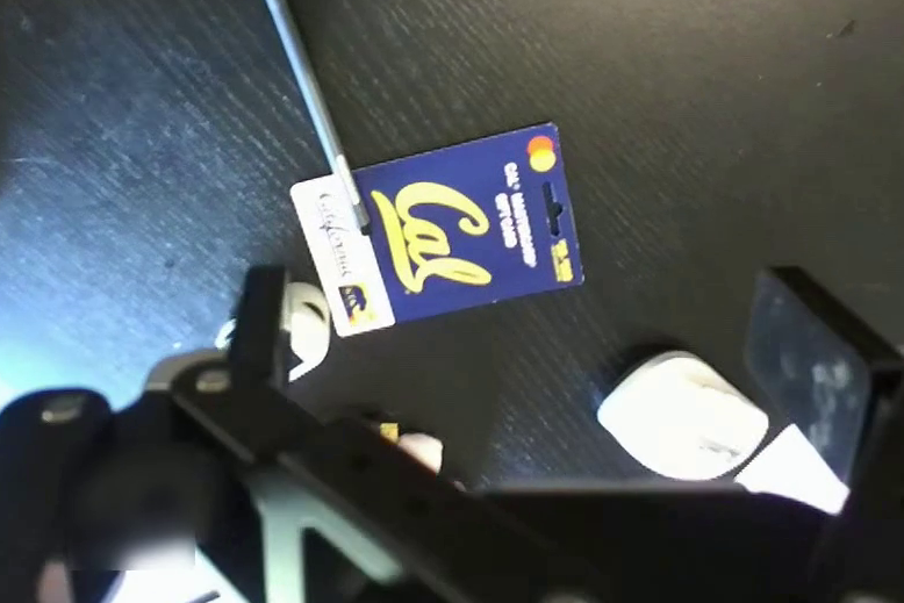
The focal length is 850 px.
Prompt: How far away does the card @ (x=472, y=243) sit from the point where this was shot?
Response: 441mm

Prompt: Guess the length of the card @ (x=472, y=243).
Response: 134mm

